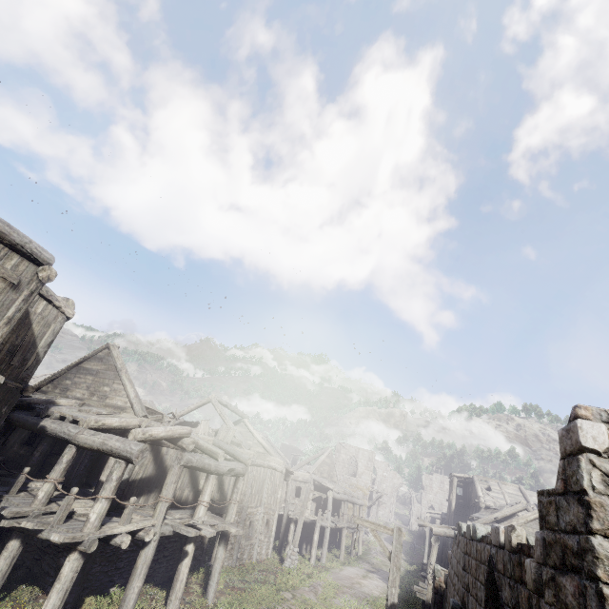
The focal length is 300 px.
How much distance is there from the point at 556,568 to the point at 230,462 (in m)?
12.9

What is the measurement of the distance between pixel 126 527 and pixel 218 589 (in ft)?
25.2

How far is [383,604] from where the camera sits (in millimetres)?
17688

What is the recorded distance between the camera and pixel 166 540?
13.2 metres

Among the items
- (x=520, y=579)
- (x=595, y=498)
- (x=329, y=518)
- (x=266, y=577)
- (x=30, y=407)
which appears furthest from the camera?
(x=329, y=518)

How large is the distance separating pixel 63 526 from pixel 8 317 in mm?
6102

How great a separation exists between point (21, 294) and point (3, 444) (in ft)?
38.6

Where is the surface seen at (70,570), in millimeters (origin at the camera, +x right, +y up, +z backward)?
(-5940, -6762, -7742)

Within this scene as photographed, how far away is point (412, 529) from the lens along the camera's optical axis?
5947 centimetres

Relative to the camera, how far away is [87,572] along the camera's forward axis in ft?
32.4

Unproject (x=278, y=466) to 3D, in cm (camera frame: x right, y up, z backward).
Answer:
(-193, -1197, -2247)

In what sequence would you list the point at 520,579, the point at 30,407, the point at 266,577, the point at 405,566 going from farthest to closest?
1. the point at 405,566
2. the point at 266,577
3. the point at 30,407
4. the point at 520,579

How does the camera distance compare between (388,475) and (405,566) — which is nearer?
(405,566)

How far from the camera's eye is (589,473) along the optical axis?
122 inches

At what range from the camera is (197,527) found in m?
11.3

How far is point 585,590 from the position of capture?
9.36ft

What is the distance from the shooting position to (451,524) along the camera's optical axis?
3472cm

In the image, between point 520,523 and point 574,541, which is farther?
point 520,523

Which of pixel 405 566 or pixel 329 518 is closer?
pixel 329 518

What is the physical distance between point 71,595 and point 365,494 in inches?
1663

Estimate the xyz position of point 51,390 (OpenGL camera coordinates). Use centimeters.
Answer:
(-1298, -442, -1564)

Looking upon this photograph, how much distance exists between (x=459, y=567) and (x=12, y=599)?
13.8m

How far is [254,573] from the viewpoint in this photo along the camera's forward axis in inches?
667
